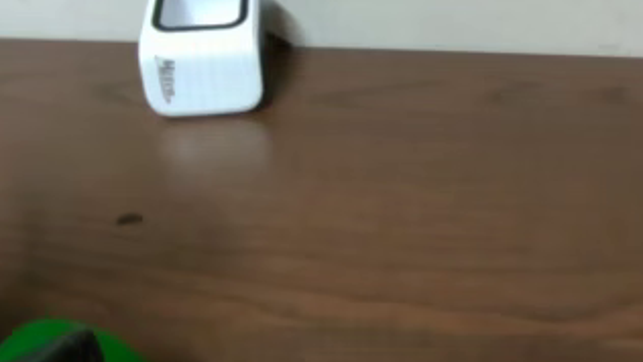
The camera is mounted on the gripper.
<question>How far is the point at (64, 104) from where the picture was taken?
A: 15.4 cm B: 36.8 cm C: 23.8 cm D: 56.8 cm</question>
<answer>D</answer>
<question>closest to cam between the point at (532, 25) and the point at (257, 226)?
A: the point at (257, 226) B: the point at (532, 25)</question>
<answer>A</answer>
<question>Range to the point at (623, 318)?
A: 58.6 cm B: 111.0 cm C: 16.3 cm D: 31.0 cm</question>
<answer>D</answer>
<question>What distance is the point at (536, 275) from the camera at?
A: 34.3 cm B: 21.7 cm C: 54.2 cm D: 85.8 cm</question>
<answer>A</answer>
